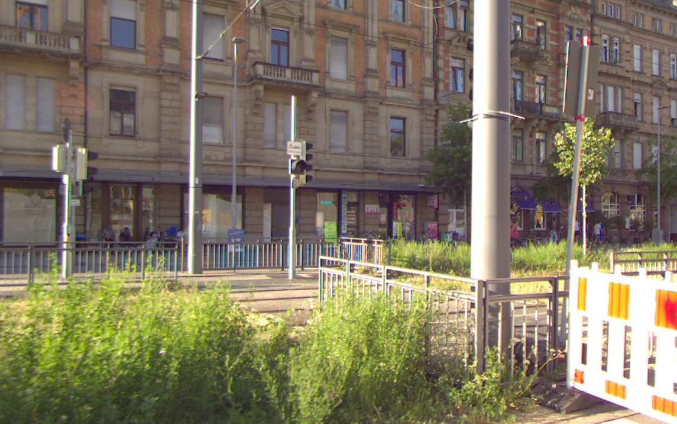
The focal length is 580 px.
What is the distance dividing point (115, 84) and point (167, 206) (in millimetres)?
5866

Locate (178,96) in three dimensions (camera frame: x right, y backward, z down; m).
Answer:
(-7.70, -29.06, -5.42)

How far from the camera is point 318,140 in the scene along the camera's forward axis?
32408mm

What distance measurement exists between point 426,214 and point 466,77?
100 feet

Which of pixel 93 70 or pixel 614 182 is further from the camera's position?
pixel 614 182

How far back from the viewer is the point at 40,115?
1052 inches

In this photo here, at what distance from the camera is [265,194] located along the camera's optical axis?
1236 inches

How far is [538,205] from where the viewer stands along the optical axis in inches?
1602

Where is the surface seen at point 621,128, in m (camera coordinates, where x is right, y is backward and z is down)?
(21.63, -42.99, -6.13)

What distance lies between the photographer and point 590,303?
444 centimetres

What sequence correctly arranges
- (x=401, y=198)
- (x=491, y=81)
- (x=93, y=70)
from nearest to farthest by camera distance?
(x=491, y=81) < (x=93, y=70) < (x=401, y=198)

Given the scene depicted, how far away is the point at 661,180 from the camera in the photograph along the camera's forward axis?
3772cm

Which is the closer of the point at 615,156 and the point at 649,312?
the point at 649,312

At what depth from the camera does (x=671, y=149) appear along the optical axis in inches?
1537

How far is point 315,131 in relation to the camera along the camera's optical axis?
32.4m

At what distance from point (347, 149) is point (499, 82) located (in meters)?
28.2

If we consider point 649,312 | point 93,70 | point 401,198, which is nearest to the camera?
point 649,312

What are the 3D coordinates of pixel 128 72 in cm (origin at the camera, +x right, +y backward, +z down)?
(-974, -2811, -626)

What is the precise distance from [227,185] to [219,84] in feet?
16.2

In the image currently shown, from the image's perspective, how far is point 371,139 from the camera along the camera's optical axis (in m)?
33.5

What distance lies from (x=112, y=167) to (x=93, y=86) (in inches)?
141

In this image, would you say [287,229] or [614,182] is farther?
[614,182]

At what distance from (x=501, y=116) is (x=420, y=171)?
1194 inches
